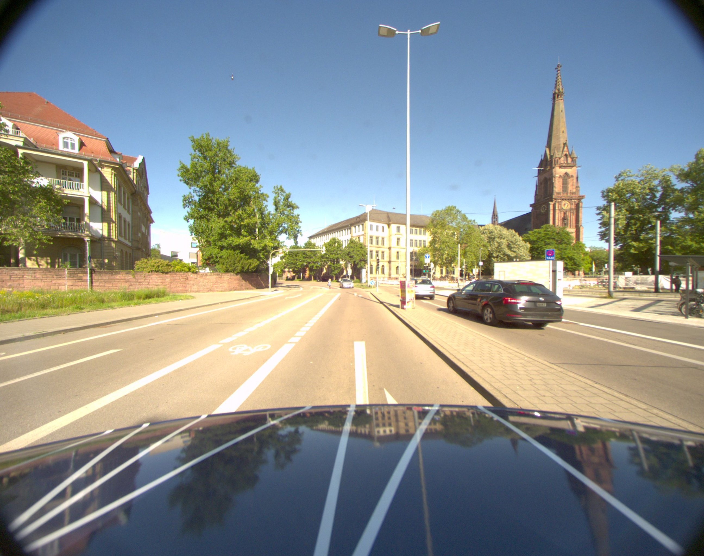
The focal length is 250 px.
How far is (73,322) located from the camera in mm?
9757

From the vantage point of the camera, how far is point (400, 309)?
11.1m

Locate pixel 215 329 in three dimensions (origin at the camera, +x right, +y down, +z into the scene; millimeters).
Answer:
(-4899, 1718, 8769)

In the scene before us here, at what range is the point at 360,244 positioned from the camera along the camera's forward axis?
69275mm

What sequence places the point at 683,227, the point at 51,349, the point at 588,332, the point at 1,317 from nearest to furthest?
the point at 51,349
the point at 588,332
the point at 1,317
the point at 683,227

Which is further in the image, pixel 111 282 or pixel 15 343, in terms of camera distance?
pixel 111 282

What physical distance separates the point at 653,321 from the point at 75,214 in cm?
4809

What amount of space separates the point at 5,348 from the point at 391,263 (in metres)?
76.6

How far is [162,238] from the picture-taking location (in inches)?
2896

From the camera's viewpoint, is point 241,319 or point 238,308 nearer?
point 241,319

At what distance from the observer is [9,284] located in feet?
57.6

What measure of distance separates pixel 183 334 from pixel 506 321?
995 cm

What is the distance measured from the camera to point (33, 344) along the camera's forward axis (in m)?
7.16

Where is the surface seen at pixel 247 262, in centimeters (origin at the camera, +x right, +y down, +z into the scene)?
(-1324, -227, 3084)

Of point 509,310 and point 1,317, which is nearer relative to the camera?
point 509,310

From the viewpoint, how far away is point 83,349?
21.1 feet

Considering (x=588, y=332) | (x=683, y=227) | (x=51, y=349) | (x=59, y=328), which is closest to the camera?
(x=51, y=349)

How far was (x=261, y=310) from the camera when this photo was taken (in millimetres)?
14037

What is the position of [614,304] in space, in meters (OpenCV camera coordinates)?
(16.63, 1.49, 15.74)

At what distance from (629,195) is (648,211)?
14.4ft

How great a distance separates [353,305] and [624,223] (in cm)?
5115

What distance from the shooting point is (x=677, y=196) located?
3534 cm

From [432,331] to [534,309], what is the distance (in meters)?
2.85
